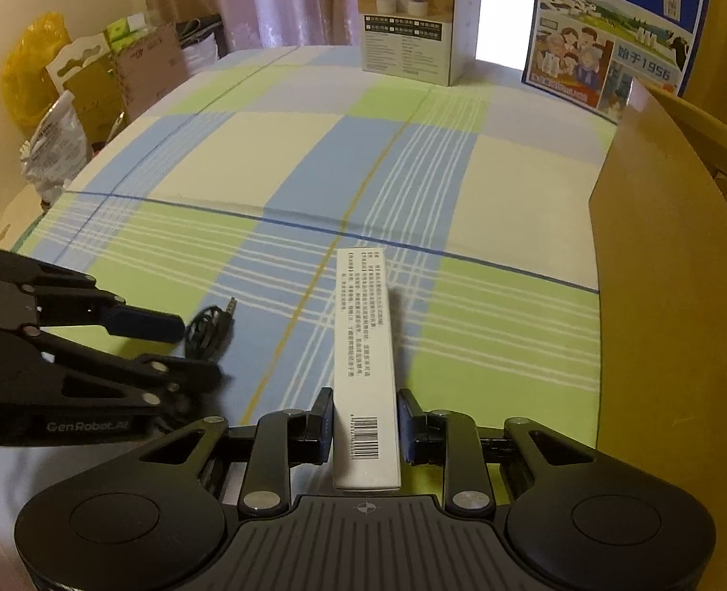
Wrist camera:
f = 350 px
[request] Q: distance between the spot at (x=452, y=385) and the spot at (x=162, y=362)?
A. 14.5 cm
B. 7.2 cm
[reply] A
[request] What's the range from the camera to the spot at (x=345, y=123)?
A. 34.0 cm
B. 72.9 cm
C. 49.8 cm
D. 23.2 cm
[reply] A
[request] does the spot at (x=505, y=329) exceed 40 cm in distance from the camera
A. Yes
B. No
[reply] B
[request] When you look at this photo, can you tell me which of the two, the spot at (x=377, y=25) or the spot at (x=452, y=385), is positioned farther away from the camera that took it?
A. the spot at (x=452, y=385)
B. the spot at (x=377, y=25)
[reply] B
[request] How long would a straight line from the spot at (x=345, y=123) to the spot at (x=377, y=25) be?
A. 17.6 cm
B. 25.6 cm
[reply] A
